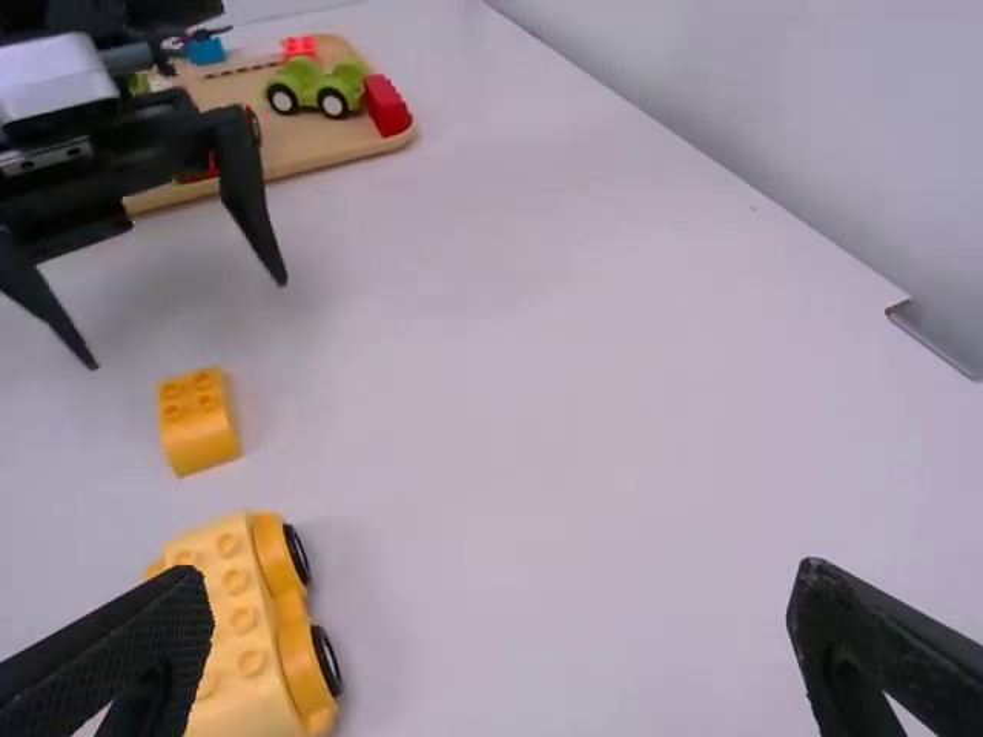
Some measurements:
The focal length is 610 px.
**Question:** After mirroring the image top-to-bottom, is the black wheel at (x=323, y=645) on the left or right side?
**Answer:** left

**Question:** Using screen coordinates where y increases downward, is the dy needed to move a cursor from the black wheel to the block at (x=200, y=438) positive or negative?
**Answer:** negative

